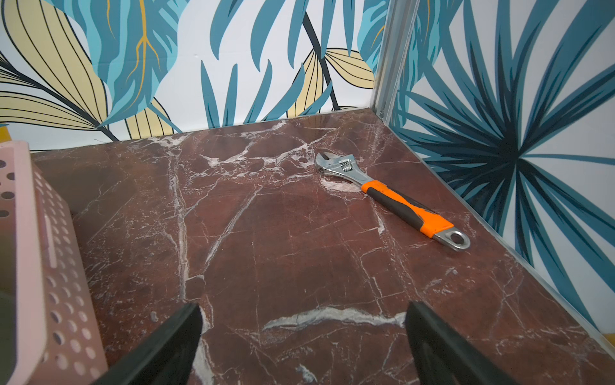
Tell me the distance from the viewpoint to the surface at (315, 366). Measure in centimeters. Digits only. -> 16.2
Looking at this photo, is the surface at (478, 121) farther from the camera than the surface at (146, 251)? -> Yes
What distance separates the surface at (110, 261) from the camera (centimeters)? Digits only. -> 21.8
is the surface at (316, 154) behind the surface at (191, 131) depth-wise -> No
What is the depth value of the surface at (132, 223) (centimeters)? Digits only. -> 25.1
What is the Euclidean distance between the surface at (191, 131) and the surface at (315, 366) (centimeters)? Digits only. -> 42.0
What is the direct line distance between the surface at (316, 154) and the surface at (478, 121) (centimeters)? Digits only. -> 22.6
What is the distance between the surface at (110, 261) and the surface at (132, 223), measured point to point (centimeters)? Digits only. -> 4.5
